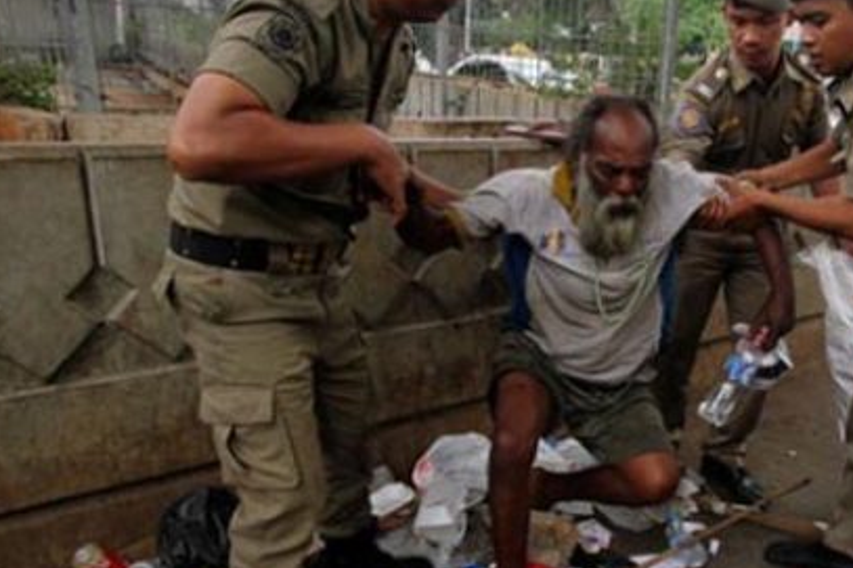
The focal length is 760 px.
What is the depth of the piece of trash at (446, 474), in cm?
264.1
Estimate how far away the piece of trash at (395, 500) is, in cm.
257.8
